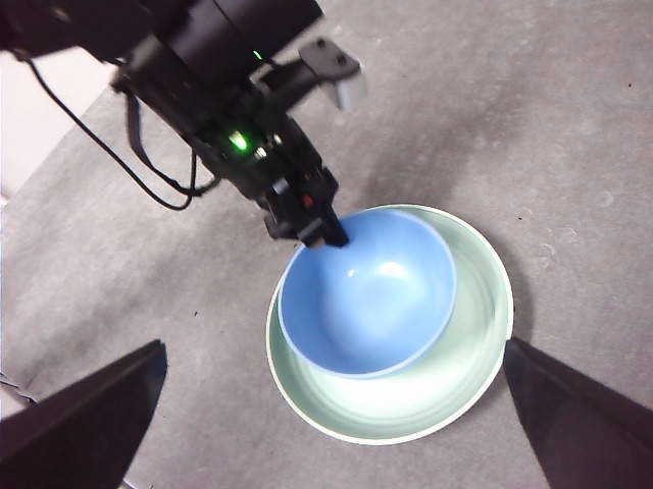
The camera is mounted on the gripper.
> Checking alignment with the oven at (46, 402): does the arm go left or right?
I don't see the oven anywhere in the frame.
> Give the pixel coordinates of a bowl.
(366, 295)
